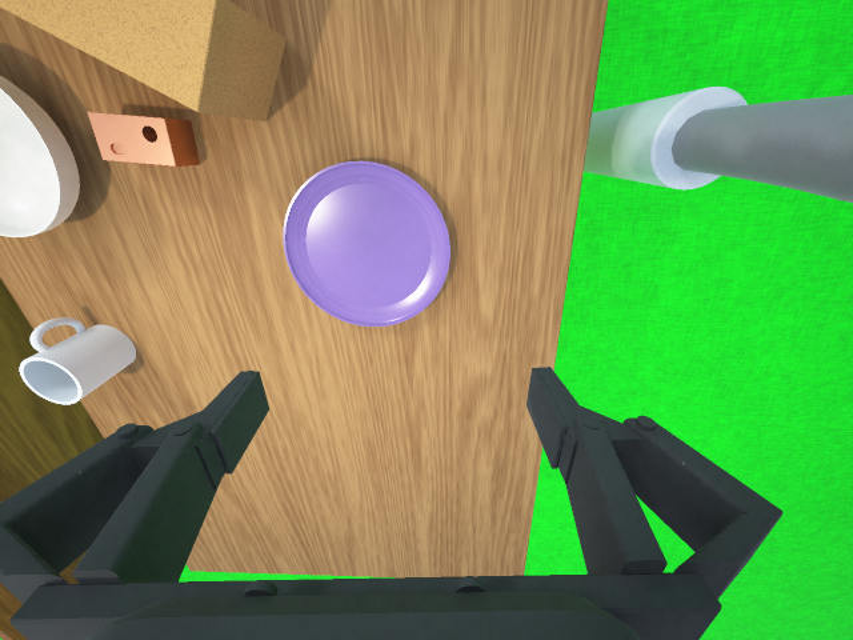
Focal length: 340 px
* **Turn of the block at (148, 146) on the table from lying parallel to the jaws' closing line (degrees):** 5
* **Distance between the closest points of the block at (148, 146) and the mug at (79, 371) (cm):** 23.7
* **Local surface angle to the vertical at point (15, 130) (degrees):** 90
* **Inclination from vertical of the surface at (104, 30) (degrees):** 90
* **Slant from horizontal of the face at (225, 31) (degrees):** 90
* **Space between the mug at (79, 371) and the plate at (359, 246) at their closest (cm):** 29.0
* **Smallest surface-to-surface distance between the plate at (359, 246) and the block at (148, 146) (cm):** 10.8
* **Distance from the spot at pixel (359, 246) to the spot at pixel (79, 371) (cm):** 38.8
